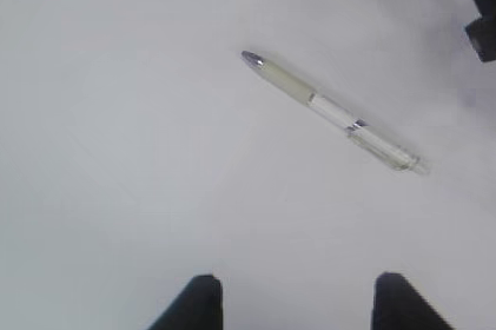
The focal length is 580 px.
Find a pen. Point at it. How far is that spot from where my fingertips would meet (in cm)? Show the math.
Where the fingertips would meet: pixel (298, 316), depth ≈ 12.0 cm
Pen: pixel (396, 158), depth ≈ 38.6 cm
Ahead = object depth - fingertip depth = 38.6 - 12.0 = 26.6 cm
Right of the fingertips ≈ 7.0 cm
Down from the fingertips ≈ -3.5 cm
Distance = sqrt(ahead^2 + right^2 + down^2) = sqrt(26.6^2 + 7.0^2 + (-3.5)^2) = 27.7 cm
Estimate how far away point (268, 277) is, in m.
0.37
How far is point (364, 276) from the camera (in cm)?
38.3
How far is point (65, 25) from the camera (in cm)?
37.3
